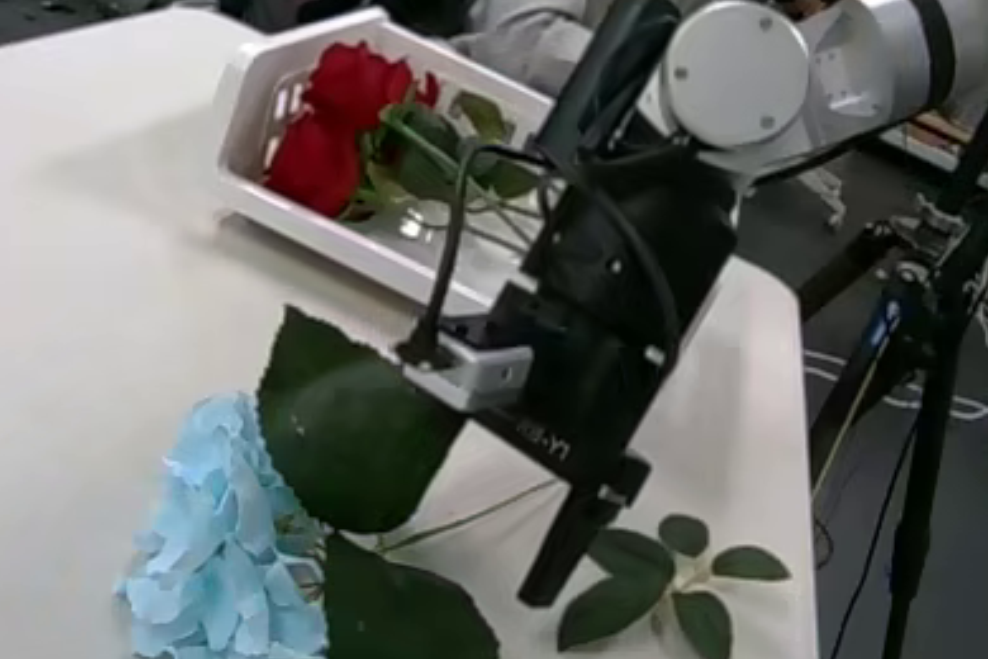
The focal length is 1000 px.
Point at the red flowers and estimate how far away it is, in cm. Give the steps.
Position in the image: (338, 130)
Opposite edges: (313, 209), (387, 62)
Size in pixels = √((387 - 313)² + (209 - 62)²) = 165 px
Real size ≈ 12.1 cm
Distance = focal length · real size / size in pixels = 1000 · 12.1 / 165 = 73.3 cm
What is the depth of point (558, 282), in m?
0.45
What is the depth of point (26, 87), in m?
0.77
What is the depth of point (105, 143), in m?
0.75
